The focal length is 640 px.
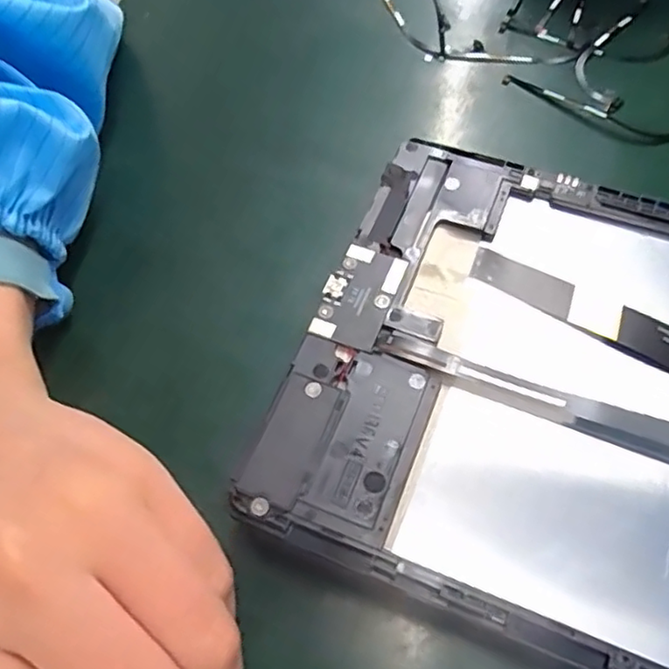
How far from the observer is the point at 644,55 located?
0.973ft

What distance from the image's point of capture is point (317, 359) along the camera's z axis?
19.3 centimetres

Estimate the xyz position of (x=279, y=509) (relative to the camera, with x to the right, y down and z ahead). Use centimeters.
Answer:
(-1.5, 4.6, 17.1)

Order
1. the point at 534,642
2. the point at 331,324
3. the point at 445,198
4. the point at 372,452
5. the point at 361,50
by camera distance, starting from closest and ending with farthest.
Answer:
the point at 534,642
the point at 372,452
the point at 331,324
the point at 445,198
the point at 361,50

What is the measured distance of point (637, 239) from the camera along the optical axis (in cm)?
21.7

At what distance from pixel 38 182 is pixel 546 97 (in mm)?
216

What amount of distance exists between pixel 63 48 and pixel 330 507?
7.48 inches

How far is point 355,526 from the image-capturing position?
6.60 inches

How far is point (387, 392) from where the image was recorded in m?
0.186

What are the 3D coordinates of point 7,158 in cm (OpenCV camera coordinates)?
(-10.6, -5.7, 20.5)

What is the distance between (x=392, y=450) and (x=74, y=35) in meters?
0.190

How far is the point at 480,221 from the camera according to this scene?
21.9 centimetres

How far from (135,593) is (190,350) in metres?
0.102

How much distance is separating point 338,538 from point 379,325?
0.213 feet

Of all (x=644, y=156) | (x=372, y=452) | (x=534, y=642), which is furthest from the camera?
(x=644, y=156)

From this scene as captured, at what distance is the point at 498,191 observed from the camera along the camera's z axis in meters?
0.225

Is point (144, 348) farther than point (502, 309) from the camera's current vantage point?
Yes

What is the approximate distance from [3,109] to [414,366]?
153mm

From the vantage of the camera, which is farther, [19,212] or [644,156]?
[644,156]

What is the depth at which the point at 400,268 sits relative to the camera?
209 millimetres

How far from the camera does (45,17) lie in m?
0.221

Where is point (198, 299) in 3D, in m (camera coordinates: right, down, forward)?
(-0.050, -0.013, 0.235)

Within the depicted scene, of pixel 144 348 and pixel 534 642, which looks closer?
pixel 534 642
